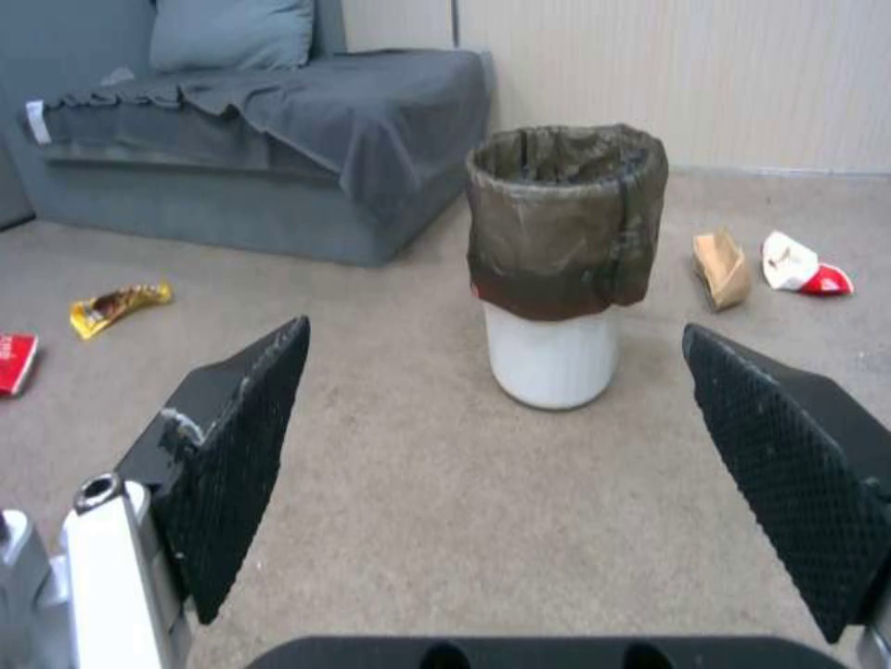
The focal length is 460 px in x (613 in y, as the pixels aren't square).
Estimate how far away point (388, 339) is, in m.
0.842
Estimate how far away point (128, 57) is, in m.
1.637
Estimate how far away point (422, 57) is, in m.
1.380
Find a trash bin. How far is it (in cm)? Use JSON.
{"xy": [561, 264], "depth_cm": 55.2}
